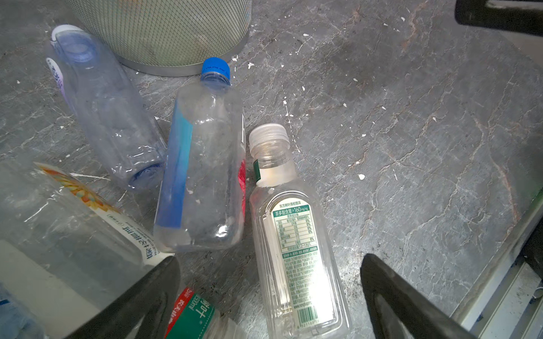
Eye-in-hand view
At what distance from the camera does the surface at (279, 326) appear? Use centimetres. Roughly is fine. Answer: Its depth is about 12 cm.
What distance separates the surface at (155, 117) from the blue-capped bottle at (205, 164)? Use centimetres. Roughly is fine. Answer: Approximately 12 cm.
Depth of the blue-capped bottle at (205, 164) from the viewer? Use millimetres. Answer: It's about 150 mm away.
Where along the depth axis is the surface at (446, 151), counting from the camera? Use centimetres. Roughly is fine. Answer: I'd estimate 26 cm.
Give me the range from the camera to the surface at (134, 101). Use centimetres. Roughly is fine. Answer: Maybe 18 cm.
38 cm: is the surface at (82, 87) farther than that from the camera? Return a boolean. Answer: False
